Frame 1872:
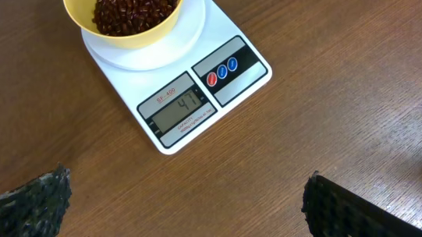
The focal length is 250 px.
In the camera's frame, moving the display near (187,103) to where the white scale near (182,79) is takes 0.5 cm to the left, 2.5 cm up and 0.4 cm forward.
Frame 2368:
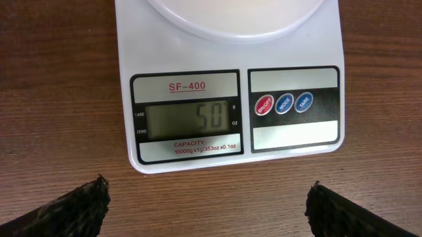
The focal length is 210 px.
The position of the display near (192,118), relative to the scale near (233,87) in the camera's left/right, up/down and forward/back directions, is 2.6 cm to the left, 2.0 cm down and 0.3 cm back.
